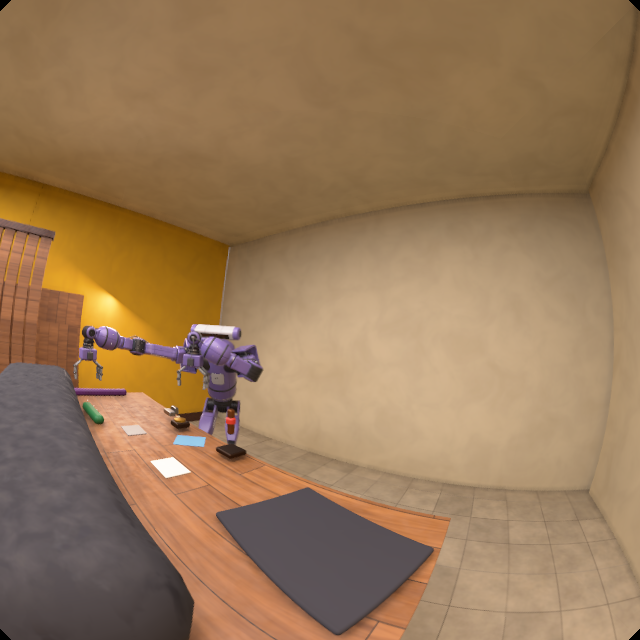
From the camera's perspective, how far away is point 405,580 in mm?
327

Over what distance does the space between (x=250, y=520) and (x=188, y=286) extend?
3.444 m

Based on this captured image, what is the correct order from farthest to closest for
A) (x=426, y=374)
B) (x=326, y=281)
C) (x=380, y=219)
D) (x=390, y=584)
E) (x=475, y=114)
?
1. (x=326, y=281)
2. (x=380, y=219)
3. (x=426, y=374)
4. (x=475, y=114)
5. (x=390, y=584)

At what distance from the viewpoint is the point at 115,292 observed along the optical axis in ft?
8.234

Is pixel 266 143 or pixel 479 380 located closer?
pixel 266 143

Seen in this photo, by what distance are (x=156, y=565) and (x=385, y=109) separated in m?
2.067

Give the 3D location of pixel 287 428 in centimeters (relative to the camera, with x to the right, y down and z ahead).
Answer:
(-38.9, 129.7, 301.1)

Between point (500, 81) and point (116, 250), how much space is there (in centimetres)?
386.0

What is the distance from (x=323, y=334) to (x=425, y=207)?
171.3 centimetres

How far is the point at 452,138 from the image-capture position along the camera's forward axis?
4.697ft

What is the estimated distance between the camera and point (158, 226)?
2.939 meters

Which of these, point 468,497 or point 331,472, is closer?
point 468,497

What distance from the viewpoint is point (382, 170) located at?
1.974m

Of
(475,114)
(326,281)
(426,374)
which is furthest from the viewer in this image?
(326,281)

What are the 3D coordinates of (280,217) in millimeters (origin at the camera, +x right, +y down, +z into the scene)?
(-470, -1219, 3006)

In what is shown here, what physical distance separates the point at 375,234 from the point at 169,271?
2630 millimetres

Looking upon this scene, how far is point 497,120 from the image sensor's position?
112.8cm

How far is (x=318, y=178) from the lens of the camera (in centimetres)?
218.0

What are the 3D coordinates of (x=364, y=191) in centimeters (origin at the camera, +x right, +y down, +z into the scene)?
(42.6, -122.9, 233.9)

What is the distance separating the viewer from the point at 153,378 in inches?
114.96

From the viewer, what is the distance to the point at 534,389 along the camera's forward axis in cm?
166.2

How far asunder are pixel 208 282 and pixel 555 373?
4.256 m

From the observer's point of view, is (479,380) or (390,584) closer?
(390,584)
